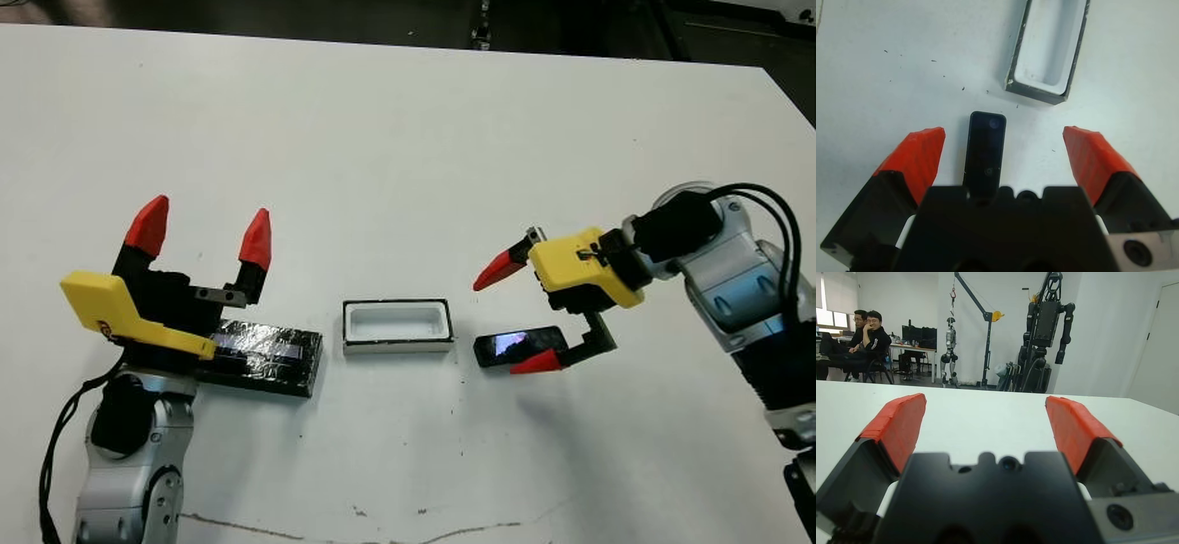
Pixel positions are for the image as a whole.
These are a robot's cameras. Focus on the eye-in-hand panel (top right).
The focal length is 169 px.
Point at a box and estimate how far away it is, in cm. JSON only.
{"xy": [1048, 49], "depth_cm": 14.5}
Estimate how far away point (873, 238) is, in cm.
6.2
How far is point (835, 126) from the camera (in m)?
0.125
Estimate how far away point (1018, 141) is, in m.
0.147
